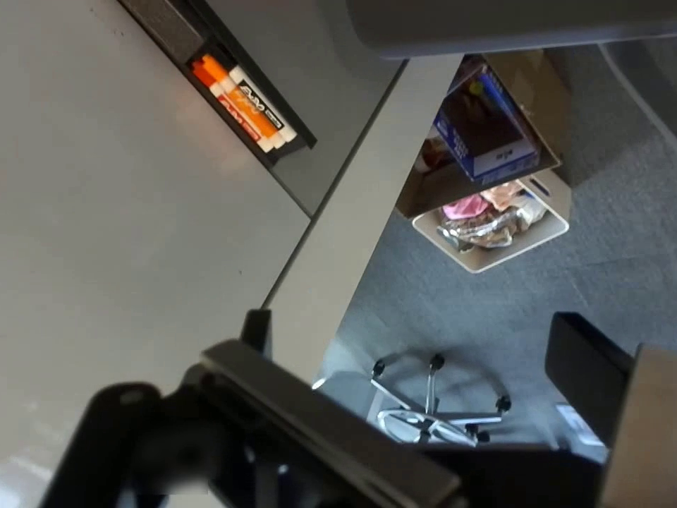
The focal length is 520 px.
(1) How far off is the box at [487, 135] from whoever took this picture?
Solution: 133.7 cm
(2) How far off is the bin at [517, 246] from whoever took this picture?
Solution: 166.5 cm
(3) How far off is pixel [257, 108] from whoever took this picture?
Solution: 56.9 cm
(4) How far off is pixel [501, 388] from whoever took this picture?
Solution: 264.0 cm
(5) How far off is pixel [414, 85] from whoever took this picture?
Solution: 87.1 cm
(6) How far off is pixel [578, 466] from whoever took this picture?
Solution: 9.3 cm
